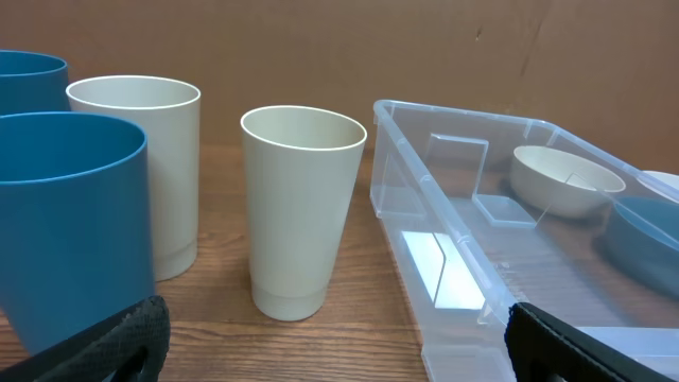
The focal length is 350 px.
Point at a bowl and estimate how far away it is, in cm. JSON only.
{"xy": [559, 180], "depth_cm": 44.1}
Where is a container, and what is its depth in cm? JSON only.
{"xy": [456, 244], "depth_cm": 21.4}
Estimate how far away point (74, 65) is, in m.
0.51
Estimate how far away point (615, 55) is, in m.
0.58
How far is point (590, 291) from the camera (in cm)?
38.9
